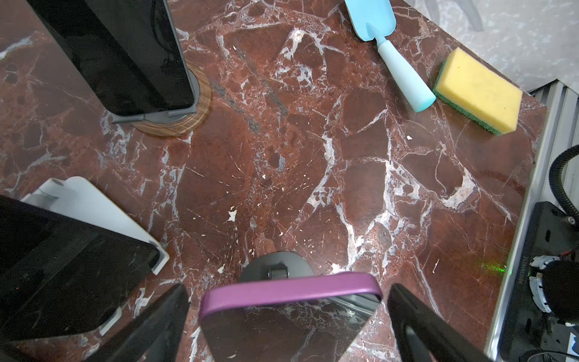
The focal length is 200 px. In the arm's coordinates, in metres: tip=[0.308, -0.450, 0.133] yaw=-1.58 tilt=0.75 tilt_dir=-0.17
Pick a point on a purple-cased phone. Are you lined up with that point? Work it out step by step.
Purple-cased phone: at (282, 326)
Spot straight below the gripper: (286, 297)
Gap right in the image ≈ -0.003 m
Gap up in the image ≈ -0.007 m
Image right, in the arm's axes = (cos(yaw), sin(yaw)) = (cos(-1.58), sin(-1.58)) = (-0.009, -1.000)
Image up, in the arm's axes = (-sin(yaw), cos(yaw)) = (1.000, -0.009)
Move = gap right * image right + gap up * image up = -0.003 * (-0.009, -1.000) + (-0.007) * (1.000, -0.009) = (-0.007, 0.003) m
New position = tip + move = (0.308, -0.450) + (-0.007, 0.003) = (0.301, -0.447) m
Length of the move = sqrt((-0.007)^2 + 0.003^2) = 0.008 m
Lined up (within 0.02 m)? 0.008 < 0.02, so yes
